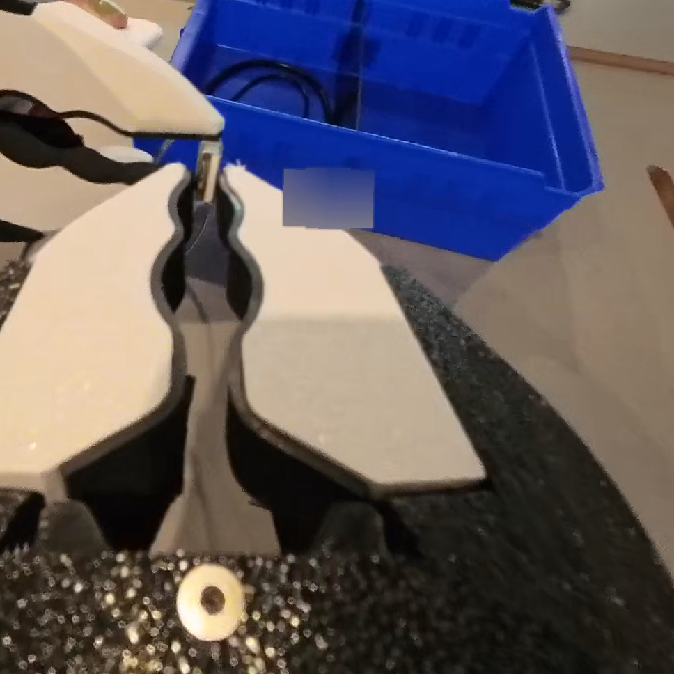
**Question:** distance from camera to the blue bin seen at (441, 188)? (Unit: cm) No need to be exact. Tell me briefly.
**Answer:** Relative to the camera, the blue bin seen at (441, 188) sits at a depth of 38cm.

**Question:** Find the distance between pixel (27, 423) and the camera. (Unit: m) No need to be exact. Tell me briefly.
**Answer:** Pixel (27, 423) sits 0.07m from the camera.

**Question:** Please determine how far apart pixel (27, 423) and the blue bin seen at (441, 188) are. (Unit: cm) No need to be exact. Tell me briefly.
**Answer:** The blue bin seen at (441, 188) lies at a distance from pixel (27, 423) of about 35cm.

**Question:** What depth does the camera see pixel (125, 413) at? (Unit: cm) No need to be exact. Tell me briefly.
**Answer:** Pixel (125, 413) is at a depth of 7cm.

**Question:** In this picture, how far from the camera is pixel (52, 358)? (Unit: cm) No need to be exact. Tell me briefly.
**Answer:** Relative to the camera, pixel (52, 358) sits at a depth of 7cm.

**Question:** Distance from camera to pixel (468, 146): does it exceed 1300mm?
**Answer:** No.

